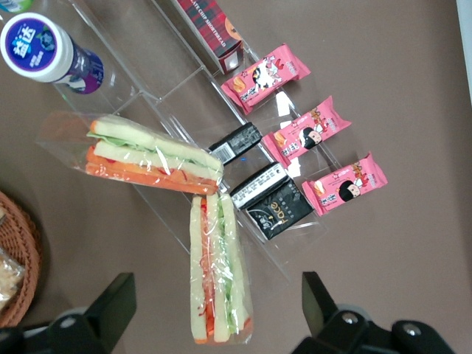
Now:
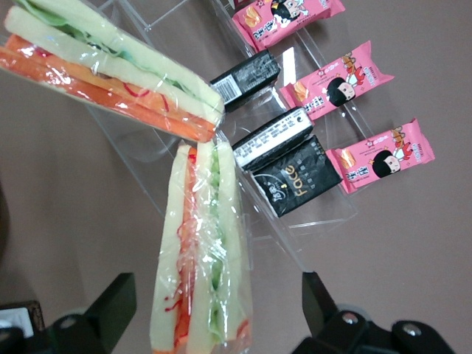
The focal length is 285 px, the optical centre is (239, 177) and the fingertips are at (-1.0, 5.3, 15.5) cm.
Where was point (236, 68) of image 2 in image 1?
[230, 137]
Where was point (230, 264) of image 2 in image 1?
[236, 283]
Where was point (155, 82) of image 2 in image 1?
[177, 164]
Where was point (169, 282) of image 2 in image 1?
[199, 297]
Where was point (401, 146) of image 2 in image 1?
[359, 176]
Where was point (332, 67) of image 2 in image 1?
[303, 119]
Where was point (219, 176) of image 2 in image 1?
[224, 221]
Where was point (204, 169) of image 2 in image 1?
[213, 216]
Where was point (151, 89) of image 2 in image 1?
[175, 169]
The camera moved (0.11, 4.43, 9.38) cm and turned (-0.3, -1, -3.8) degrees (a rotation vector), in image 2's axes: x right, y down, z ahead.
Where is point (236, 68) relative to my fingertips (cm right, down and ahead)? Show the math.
In image 1: (230, 137)
Lens distortion: small
Without the rotation = (230, 137) rotated by (0.3, 1, 3.8) degrees = (238, 135)
Shift in y = 135 − 68 = 67 px
Pixels from centre = 135 − 177 = -42 px
Depth = (focal length × move down − pixels from centre × move ahead) ÷ shift = (285 × 4.43 − (-42) × 9.38) ÷ 67 = (1262.55 − (-393.96)) ÷ 67 = 1656.51 ÷ 67 = 24.7 cm
Right of the camera = (x − centre x) × depth ÷ focal length = (236 − 239) × 24.7 ÷ 285 = -0.3 cm
Down from the camera = (y − centre y) × depth ÷ focal length = (68 − 177) × 24.7 ÷ 285 = -9.4 cm
Offset = (right, down, depth) − fingertips = (-0.3, -9.4, 24.7) − (-1.0, 5.3, 15.5) = (0.7, -14.7, 9.2) cm
Between the fingers? no
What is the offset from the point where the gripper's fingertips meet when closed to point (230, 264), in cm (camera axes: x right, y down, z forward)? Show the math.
In image 1: (236, 283)
Lens distortion: small, but the point shifts too little to triangulate reliably
Estimated depth ≈ 16.8 cm
Right of the camera = (x − centre x) × depth ÷ focal length = (230 − 239) × 16.8 ÷ 285 = -0.5 cm
Down from the camera = (y − centre y) × depth ÷ focal length = (264 − 177) × 16.8 ÷ 285 = 5.1 cm
Offset = (right, down, depth) − fingertips = (-0.5, 5.1, 16.8) − (-1.0, 5.3, 15.5) = (0.5, -0.2, 1.3) cm
Between the fingers? maybe
